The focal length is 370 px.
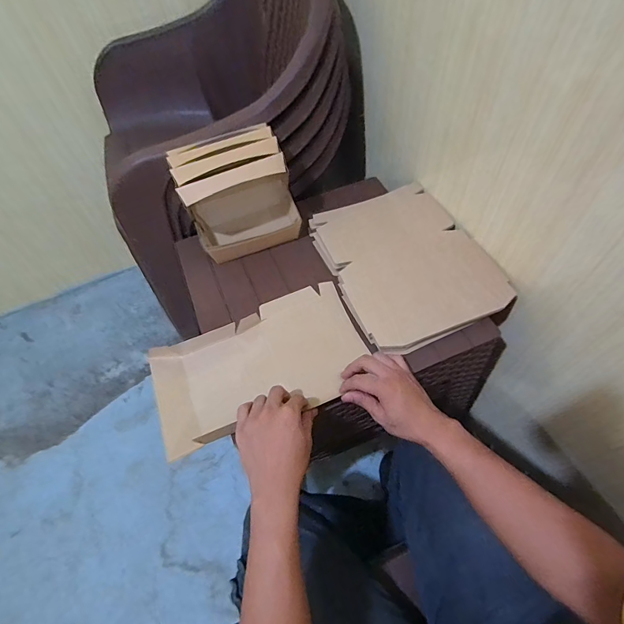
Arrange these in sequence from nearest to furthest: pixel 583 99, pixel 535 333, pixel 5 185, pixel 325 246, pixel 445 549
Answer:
pixel 583 99, pixel 445 549, pixel 535 333, pixel 325 246, pixel 5 185

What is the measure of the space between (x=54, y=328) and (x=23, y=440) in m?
0.401

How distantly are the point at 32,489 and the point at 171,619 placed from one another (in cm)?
54.9

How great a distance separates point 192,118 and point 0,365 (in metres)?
1.058

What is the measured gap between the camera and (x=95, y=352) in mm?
1312

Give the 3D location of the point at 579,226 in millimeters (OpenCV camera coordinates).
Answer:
(338, -105, 469)

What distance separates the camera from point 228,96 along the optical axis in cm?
104.8

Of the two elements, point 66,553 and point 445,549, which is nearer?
point 445,549

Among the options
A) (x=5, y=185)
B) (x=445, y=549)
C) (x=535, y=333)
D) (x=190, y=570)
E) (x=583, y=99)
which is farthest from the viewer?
(x=5, y=185)

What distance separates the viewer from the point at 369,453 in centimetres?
106.8

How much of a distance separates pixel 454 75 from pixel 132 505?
3.964 ft

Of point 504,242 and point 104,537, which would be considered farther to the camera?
point 104,537

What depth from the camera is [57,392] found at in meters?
1.232

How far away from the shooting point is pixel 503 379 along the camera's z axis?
71.7 cm

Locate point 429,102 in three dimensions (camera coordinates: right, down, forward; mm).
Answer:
(201, -353, 658)

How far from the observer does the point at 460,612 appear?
0.472 m

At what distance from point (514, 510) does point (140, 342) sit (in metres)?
1.266

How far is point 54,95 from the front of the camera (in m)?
1.089

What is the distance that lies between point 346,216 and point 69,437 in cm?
106.5

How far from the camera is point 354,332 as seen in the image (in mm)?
605

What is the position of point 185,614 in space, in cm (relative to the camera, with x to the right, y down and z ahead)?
(-30.9, 74.2, 87.3)

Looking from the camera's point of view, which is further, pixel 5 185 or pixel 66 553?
pixel 5 185

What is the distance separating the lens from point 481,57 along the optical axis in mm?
530
